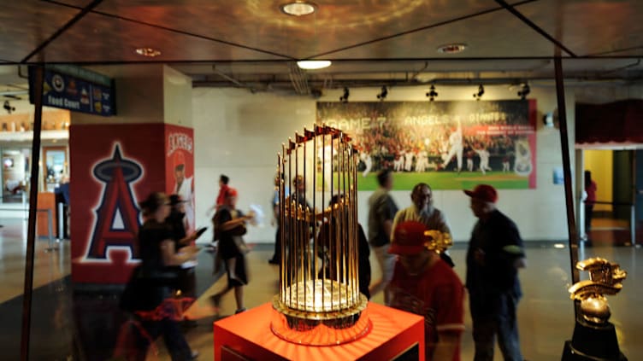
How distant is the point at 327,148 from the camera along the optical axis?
190cm

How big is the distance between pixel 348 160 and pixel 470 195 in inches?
60.5

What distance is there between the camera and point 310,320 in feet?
5.02

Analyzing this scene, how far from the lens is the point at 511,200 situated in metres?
7.88

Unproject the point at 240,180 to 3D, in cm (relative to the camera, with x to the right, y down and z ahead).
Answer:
(-163, 0, 780)

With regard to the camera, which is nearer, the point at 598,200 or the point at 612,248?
the point at 612,248

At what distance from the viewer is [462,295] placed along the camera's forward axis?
248cm

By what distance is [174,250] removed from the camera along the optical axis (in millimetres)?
3025

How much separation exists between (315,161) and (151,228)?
5.98ft

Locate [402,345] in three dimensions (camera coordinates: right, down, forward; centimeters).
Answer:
(35, 71, 165)

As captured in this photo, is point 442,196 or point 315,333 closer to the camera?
point 315,333

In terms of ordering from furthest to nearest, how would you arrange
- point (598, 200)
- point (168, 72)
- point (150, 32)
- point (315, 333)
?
1. point (598, 200)
2. point (168, 72)
3. point (150, 32)
4. point (315, 333)

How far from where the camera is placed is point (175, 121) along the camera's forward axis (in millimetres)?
5551

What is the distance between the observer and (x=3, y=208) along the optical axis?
4852 mm

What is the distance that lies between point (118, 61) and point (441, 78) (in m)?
6.36

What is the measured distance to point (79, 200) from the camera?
5.26 metres

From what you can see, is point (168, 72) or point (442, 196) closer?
point (168, 72)

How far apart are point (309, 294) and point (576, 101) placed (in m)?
8.47

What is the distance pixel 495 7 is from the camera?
1.52 metres

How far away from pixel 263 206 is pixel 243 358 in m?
6.45

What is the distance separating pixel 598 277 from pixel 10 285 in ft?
21.5

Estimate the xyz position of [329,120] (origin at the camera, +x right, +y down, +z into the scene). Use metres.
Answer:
(0.16, -1.20, 7.76)

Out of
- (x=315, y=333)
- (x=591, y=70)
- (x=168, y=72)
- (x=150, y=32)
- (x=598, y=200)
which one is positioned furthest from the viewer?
(x=598, y=200)
